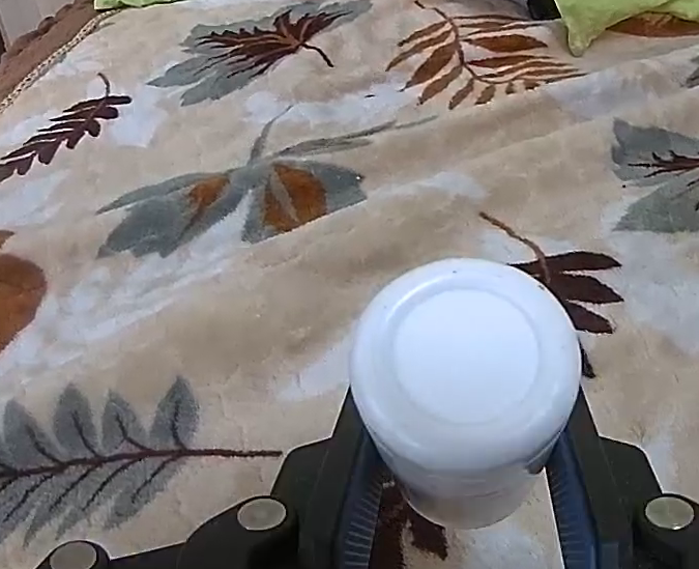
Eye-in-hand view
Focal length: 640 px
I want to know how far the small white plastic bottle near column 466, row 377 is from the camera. 76 mm
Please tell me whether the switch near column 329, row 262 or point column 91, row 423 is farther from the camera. No switch visible
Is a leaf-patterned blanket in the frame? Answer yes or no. Yes
